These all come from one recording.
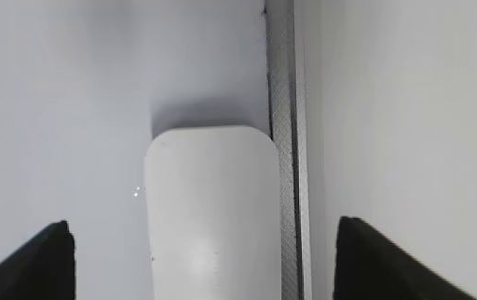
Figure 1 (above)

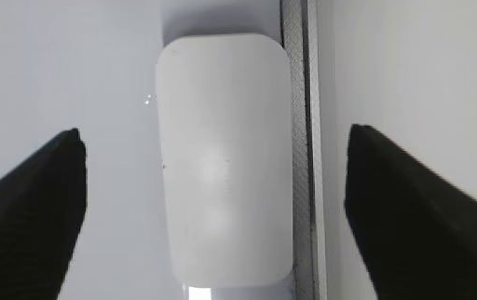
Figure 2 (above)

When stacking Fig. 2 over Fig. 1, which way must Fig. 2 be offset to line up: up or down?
Down
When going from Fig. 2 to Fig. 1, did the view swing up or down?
Up
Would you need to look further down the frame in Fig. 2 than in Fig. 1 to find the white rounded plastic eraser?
No
